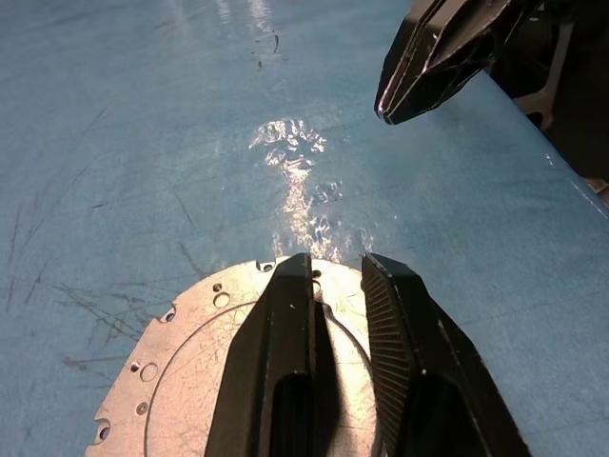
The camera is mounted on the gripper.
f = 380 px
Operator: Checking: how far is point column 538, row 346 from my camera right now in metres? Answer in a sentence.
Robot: It's 0.121 meters away.
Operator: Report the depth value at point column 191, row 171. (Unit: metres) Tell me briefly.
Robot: About 0.201 meters.
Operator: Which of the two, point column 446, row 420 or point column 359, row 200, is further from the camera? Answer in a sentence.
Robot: Point column 359, row 200, it's more distant.
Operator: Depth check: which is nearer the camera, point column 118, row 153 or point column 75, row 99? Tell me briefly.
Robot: Going with point column 118, row 153.
